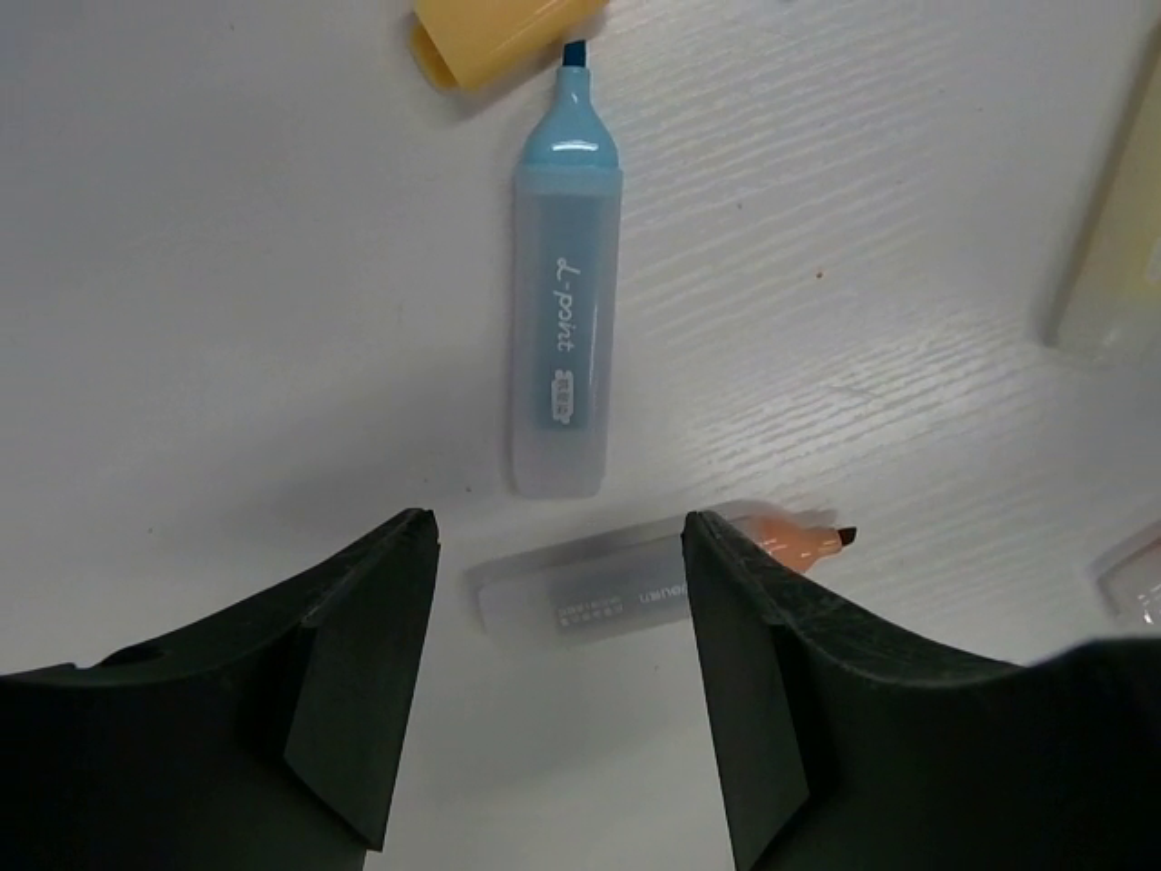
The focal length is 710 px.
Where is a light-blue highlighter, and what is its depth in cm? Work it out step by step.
Position in the image: (570, 167)
Edges: (563, 498), (571, 44)
Size in pixels = sqrt((571 - 563)^2 + (498 - 44)^2) = 454 px
True size: about 10.6 cm
Distance from the camera = focal length * true size / size in pixels = 710 * 10.6 / 454 = 16.6 cm
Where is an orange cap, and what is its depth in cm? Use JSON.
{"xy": [465, 40], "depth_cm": 13.9}
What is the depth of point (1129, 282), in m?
0.178
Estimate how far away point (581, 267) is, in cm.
16.3
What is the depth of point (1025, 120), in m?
0.167
